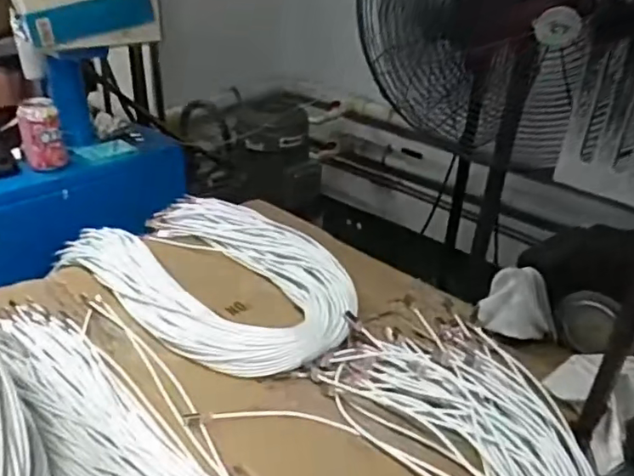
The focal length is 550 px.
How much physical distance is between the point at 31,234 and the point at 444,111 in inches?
49.45

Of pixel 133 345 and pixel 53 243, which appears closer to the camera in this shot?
pixel 133 345

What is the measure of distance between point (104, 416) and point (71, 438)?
0.098 ft

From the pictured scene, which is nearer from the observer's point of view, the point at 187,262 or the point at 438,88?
the point at 187,262

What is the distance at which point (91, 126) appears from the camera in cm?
105.6

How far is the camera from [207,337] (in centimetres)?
60.0

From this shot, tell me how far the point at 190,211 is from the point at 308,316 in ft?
1.072

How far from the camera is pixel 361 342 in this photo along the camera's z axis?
0.650 metres

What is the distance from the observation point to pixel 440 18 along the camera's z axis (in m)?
1.582

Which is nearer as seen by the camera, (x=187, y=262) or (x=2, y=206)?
(x=187, y=262)

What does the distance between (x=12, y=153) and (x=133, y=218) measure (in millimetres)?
237

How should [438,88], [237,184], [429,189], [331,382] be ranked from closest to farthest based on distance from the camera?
[331,382]
[237,184]
[438,88]
[429,189]

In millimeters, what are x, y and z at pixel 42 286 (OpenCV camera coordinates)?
(-357, 62, 713)

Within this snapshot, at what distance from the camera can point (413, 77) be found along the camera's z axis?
69.89 inches

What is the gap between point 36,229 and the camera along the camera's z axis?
0.932 metres

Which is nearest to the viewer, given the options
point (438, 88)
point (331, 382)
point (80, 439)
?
point (80, 439)

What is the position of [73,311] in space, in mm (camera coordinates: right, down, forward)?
(-294, 89, 664)

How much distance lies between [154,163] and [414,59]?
1.005m

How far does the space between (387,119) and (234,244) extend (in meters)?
1.782

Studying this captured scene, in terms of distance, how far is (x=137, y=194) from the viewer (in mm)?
1057

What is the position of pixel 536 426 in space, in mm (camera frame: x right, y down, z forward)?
(198, 170, 495)

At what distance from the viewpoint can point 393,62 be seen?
1804mm

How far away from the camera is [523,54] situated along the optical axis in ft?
3.764
